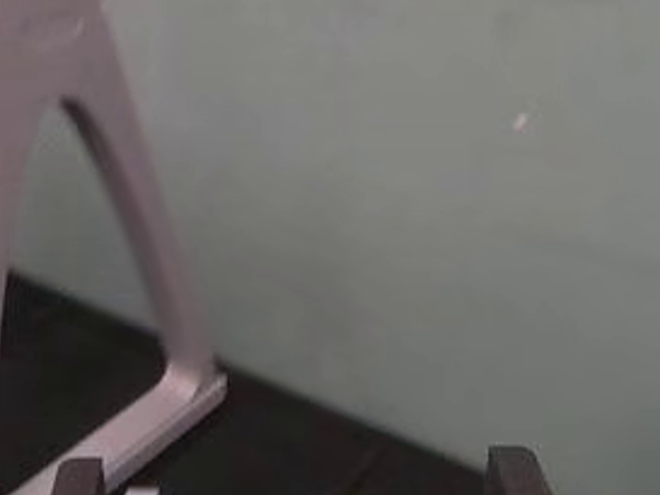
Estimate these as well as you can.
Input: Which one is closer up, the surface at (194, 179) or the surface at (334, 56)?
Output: the surface at (334, 56)
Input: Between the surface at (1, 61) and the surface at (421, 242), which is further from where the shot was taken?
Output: the surface at (421, 242)
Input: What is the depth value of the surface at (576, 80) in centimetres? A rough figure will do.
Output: around 63 cm
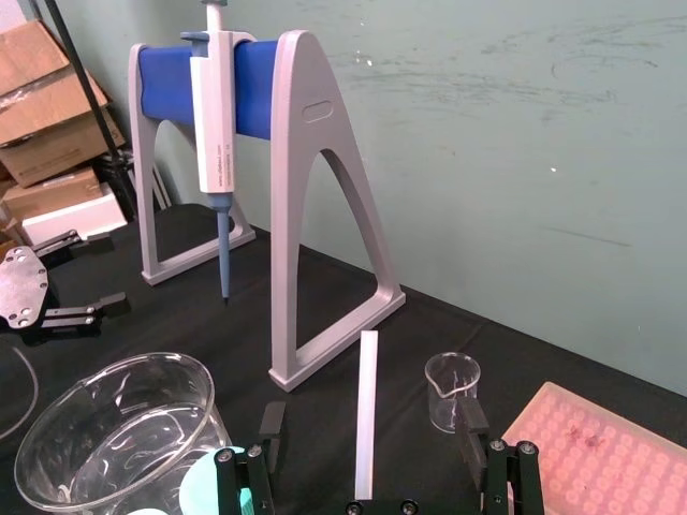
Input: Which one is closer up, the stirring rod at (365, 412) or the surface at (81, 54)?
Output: the stirring rod at (365, 412)
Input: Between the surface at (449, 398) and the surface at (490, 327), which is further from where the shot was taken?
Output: the surface at (490, 327)
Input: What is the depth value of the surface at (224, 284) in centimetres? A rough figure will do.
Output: around 39 cm
